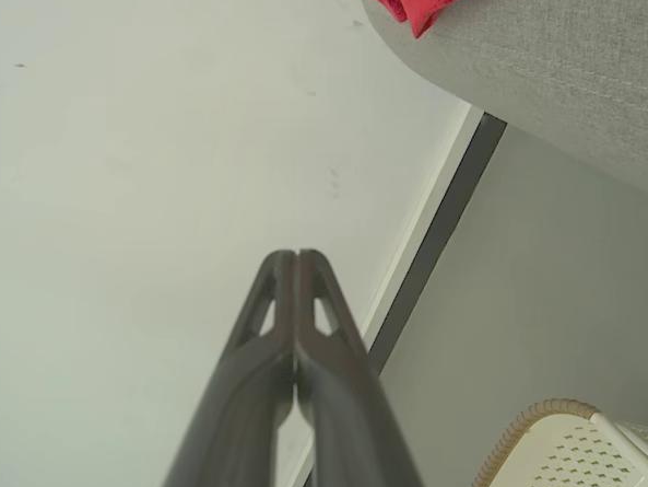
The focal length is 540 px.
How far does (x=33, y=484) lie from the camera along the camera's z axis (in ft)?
2.725

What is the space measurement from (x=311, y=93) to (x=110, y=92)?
9.05 inches

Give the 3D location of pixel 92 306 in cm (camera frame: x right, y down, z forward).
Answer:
(-31.5, 8.6, 70.5)

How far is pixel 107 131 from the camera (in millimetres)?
605

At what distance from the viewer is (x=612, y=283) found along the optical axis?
1.779ft

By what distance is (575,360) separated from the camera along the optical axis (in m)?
0.565

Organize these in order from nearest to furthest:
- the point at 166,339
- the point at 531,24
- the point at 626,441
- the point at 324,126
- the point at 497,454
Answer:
the point at 531,24, the point at 626,441, the point at 497,454, the point at 324,126, the point at 166,339

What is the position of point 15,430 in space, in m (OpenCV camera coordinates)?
(-0.466, 0.282, 0.772)

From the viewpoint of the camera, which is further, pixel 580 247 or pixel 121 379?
pixel 121 379

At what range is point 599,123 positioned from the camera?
0.755ft

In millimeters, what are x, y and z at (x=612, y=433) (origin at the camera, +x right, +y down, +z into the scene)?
(202, 134, 366)

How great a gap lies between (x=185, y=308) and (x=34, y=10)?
403 mm

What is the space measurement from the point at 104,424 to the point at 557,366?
0.657m

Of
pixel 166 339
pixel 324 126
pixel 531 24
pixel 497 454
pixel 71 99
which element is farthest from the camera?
pixel 166 339

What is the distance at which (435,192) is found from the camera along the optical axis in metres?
0.734

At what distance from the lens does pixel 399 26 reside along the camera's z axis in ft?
1.224

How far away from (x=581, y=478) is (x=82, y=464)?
73.5cm

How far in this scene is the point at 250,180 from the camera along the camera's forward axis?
0.673m

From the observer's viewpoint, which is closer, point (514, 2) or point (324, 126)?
point (514, 2)

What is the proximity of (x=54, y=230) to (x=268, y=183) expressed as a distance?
0.272 m

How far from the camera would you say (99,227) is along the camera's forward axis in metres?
0.657

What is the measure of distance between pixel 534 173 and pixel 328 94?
0.912ft

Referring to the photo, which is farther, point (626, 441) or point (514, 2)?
point (626, 441)
